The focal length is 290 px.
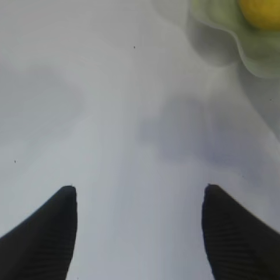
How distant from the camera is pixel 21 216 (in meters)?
0.245

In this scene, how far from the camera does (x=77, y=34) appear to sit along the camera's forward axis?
0.869 ft

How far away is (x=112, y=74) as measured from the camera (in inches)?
10.41

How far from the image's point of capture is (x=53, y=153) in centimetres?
25.2

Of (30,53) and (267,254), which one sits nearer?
(267,254)

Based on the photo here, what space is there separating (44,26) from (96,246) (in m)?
0.203

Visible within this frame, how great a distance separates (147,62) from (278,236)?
0.699ft

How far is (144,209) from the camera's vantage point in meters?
0.255

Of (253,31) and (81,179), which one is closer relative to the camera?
(81,179)

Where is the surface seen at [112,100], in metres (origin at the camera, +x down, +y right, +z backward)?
(-0.037, -0.025, -0.262)

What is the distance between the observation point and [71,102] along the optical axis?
0.258 meters

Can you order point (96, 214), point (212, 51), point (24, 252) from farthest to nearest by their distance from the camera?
point (212, 51)
point (96, 214)
point (24, 252)

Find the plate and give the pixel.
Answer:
(222, 27)

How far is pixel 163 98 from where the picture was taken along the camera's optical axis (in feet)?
0.874

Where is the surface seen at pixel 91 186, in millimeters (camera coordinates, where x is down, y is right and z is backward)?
(41, -43, -252)

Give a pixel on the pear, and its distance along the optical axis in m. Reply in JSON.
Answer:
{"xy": [274, 12], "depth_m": 0.236}

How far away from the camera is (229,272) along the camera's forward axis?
94mm

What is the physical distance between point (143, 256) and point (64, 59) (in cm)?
18.8

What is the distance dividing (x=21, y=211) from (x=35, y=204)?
0.043 feet
